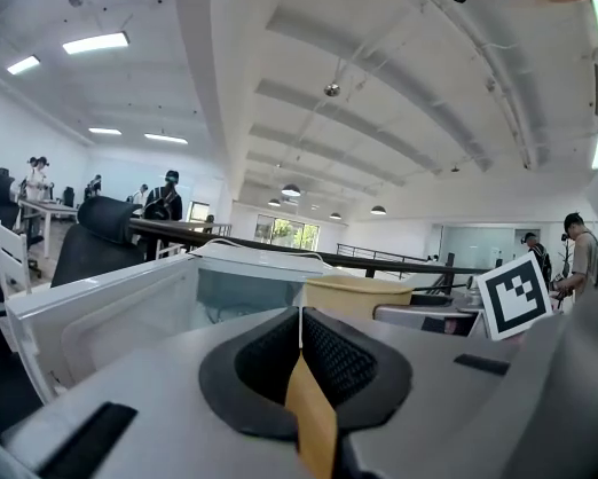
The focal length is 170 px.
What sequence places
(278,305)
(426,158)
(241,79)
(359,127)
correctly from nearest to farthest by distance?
(278,305) → (241,79) → (359,127) → (426,158)

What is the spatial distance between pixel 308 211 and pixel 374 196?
2612mm

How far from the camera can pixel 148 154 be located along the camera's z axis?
151.23 inches

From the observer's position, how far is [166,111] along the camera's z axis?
3.175 meters

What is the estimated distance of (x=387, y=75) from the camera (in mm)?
1762

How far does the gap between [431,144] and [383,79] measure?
8.068ft

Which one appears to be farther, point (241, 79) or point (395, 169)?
point (395, 169)

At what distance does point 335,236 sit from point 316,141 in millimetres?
3359

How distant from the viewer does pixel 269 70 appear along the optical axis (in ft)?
7.230

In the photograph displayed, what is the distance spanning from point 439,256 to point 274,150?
6.748 meters

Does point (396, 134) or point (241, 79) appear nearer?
point (241, 79)

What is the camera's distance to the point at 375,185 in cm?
599.1

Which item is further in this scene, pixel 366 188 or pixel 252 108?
pixel 366 188

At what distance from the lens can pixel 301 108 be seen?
2956 mm

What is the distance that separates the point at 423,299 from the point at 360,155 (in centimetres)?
540.7

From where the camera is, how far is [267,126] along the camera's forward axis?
13.094ft

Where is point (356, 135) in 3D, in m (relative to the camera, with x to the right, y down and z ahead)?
(1.464, -2.589, 3.783)

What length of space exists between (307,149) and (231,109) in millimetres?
3123

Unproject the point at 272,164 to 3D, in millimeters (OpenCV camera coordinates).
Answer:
(-899, -2482, 5377)

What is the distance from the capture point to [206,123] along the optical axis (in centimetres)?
158.9

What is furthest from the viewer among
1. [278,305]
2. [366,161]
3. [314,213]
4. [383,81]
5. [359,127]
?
[314,213]

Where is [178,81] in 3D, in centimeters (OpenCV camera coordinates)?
(-246.5, -311.1, 224.0)

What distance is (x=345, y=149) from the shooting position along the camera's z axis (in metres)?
4.523
